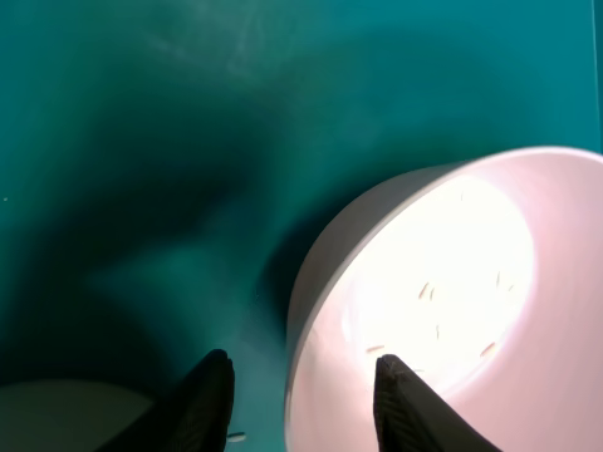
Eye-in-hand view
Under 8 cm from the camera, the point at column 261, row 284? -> no
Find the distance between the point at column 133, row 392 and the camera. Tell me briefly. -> 13.2 cm from the camera.
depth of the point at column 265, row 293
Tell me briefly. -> About 13.6 cm from the camera.
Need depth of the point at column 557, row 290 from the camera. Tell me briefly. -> I'd say 14.5 cm.
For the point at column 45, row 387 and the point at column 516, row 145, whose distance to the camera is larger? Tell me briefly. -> I think the point at column 516, row 145.
